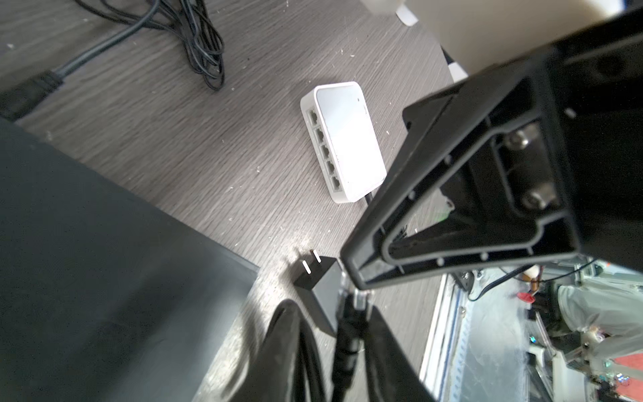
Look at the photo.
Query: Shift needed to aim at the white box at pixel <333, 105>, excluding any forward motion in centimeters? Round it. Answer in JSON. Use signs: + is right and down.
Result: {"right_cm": 1, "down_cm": -6}
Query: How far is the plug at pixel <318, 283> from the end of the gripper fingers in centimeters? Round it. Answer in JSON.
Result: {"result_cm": 8}
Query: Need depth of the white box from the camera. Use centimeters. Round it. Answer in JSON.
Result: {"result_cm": 21}
